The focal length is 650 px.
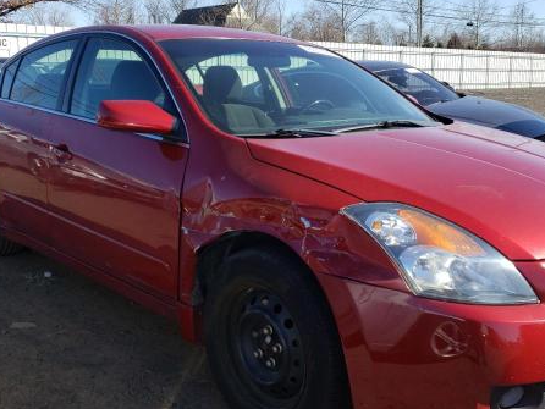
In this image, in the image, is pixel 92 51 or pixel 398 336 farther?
pixel 92 51

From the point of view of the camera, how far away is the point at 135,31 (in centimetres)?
352

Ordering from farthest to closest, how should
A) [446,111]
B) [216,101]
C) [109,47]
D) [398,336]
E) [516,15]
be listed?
[516,15] → [446,111] → [109,47] → [216,101] → [398,336]

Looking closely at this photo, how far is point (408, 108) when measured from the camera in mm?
3693

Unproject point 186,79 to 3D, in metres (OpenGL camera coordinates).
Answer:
(-0.41, 0.60, -3.13)

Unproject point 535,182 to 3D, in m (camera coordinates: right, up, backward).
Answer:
(1.03, 0.09, -2.48)

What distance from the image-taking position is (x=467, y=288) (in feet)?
6.69

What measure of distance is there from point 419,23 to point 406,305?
47.5 meters

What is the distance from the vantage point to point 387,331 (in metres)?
2.09

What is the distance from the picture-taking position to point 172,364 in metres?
3.33

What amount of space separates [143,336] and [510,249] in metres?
2.25

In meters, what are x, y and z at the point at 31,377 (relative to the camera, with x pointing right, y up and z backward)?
(-1.16, -0.84, -3.23)

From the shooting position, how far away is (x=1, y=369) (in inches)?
131

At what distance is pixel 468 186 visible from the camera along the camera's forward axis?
2365 millimetres

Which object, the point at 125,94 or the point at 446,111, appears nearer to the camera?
the point at 125,94

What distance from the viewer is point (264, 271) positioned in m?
2.43

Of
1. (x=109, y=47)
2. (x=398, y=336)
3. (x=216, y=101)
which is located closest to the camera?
(x=398, y=336)

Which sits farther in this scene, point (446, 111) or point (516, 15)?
point (516, 15)

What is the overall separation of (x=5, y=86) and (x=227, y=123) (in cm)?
237

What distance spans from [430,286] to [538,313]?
1.14ft

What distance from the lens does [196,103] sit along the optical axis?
3.00 metres

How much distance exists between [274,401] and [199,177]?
3.19 feet

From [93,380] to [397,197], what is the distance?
1.82m
